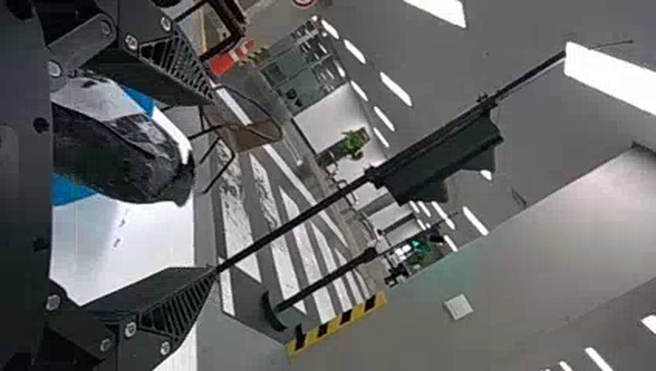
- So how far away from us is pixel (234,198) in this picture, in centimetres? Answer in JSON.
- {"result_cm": 309.3}
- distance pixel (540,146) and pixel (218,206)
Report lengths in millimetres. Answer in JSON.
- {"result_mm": 3069}
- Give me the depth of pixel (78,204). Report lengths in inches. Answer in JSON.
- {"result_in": 15.6}
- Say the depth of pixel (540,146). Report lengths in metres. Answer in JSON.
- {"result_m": 3.283}
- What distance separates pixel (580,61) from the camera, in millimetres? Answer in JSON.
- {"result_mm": 2068}
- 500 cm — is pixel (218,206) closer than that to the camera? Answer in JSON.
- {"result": true}
